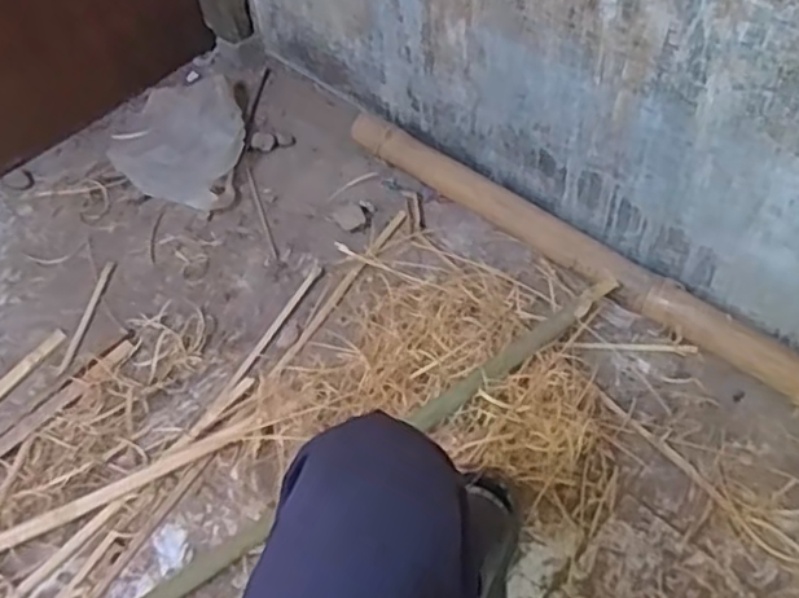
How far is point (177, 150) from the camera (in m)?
1.43
